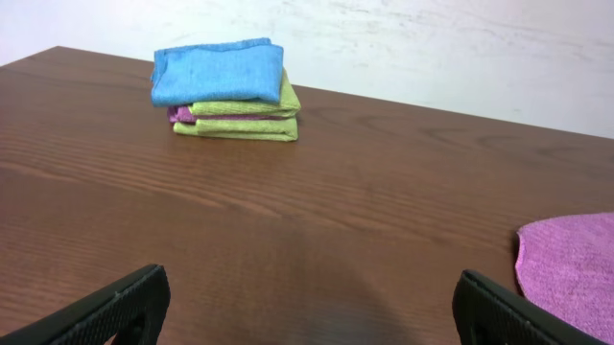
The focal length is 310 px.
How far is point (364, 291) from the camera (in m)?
0.272
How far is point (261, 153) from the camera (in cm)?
41.6
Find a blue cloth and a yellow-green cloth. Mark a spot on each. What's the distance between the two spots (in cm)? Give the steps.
Blue cloth: at (226, 71), depth ≈ 40.8 cm
Yellow-green cloth: at (256, 129), depth ≈ 42.7 cm
Difference in the image plane ≈ 8.3 cm
Depth difference = 42.7 - 40.8 = 1.9 cm
Straight-line distance = √(difference in the image plane² + depth difference²) = √(8.3² + 1.9²) = 8.5 cm
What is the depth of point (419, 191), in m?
0.394
